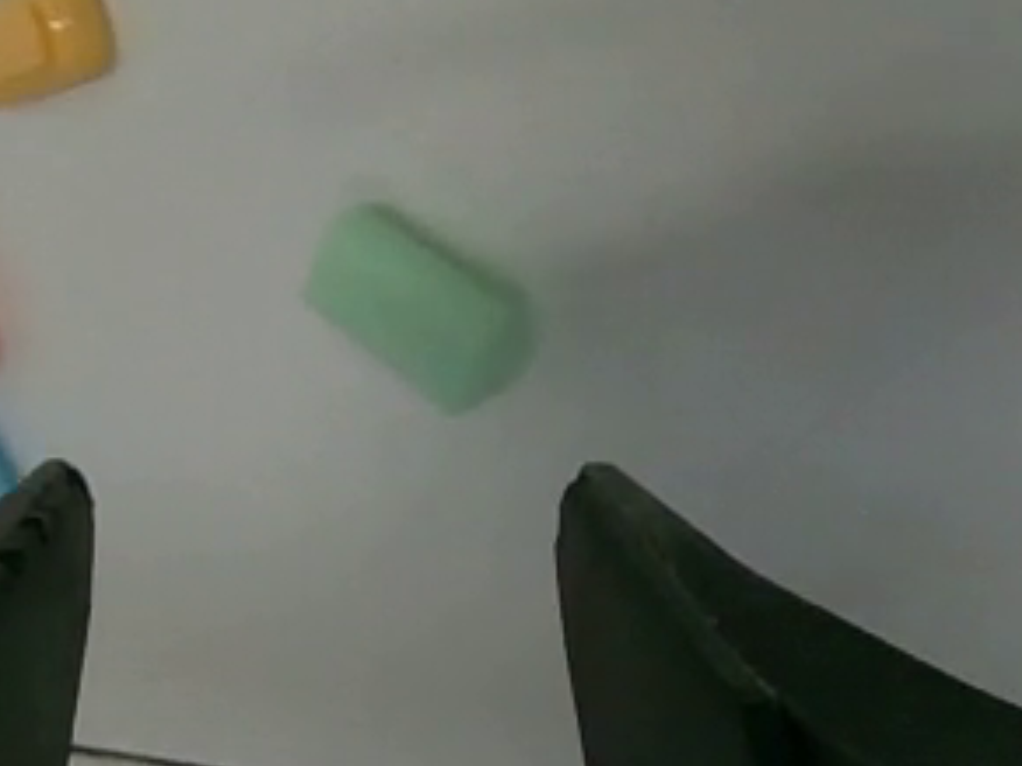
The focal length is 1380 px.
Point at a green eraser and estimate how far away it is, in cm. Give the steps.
Position in the image: (432, 313)
Opposite edges: (327, 232), (516, 377)
Apparent size = sqrt((516 - 327)**2 + (377 - 232)**2) = 238 px
True size ~ 4.4 cm
Depth = focal length * true size / apparent size = 1380 * 4.4 / 238 = 25.5 cm
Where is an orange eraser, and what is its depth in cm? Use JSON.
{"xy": [40, 40], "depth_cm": 28.5}
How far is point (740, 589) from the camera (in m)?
0.104
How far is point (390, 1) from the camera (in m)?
0.248
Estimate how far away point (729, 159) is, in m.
0.218
